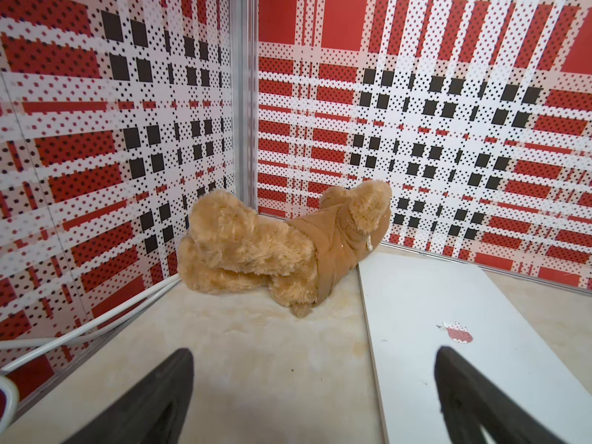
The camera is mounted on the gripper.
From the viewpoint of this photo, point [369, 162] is 482 mm away.
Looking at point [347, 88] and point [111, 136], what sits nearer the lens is point [111, 136].
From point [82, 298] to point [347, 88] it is 469 mm.
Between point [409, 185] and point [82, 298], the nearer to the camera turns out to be point [82, 298].
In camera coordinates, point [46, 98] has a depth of 226 mm.
